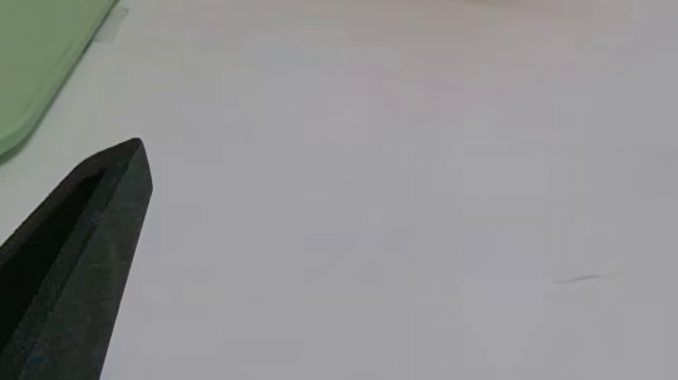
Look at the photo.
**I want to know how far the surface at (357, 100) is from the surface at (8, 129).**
approximately 13.5 centimetres

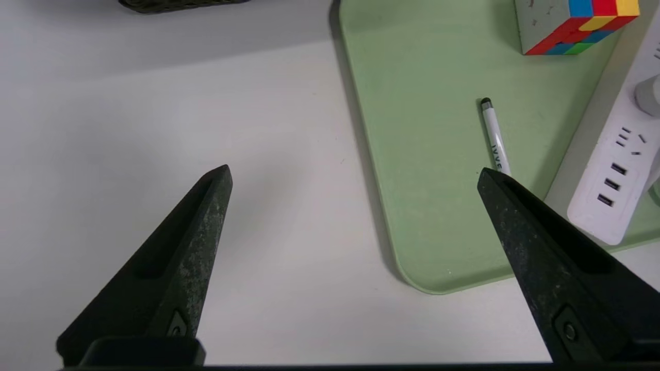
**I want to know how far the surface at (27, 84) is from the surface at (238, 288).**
approximately 23.7 centimetres

